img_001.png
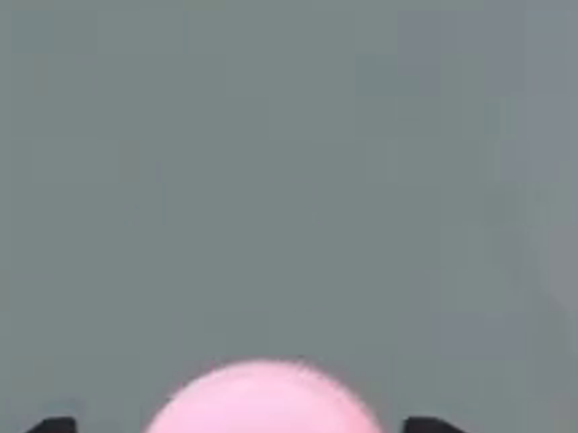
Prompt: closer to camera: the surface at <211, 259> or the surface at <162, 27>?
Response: The surface at <211, 259>

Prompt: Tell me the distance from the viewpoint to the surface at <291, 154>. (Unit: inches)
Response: 7.1in

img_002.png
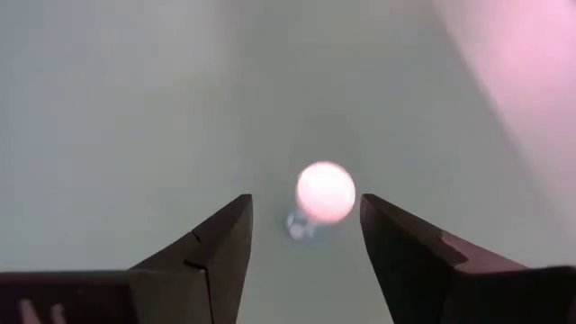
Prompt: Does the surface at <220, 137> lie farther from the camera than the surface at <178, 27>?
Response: No

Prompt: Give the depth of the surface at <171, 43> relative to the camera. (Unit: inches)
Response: 9.2in

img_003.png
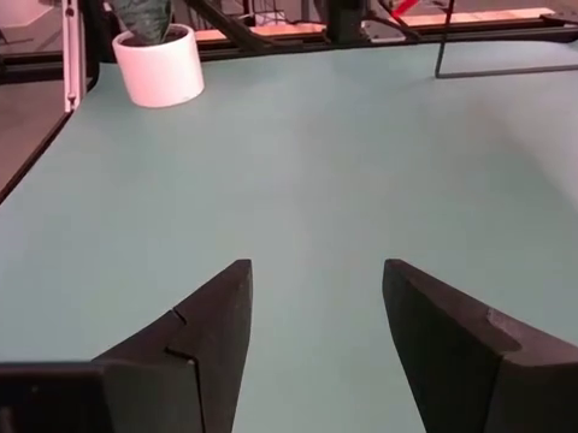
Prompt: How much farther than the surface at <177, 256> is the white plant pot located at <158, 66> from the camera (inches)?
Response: 6.2in

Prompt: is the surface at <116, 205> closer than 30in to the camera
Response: Yes

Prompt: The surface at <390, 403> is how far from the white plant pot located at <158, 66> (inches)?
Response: 16.7in

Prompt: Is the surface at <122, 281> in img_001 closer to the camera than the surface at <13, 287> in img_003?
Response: Yes

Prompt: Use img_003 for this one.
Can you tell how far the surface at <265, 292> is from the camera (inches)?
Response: 10.6in

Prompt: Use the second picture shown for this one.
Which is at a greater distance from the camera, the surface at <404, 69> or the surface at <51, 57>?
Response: The surface at <404, 69>

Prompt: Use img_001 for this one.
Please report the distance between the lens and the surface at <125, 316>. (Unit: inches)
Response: 6.3in

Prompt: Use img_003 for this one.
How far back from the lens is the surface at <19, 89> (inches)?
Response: 22.9in

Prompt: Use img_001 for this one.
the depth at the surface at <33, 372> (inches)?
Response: 6.1in

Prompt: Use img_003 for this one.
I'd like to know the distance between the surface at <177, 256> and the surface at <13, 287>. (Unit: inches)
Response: 4.7in

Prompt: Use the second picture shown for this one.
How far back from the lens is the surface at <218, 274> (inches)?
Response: 2.6in

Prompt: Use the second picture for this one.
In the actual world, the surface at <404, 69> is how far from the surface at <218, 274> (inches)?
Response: 9.7in

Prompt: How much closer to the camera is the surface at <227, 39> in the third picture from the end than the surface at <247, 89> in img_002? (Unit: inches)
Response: 1.2in

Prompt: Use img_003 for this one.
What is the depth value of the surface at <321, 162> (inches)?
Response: 14.9in

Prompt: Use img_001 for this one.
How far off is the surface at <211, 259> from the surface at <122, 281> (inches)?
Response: 0.7in

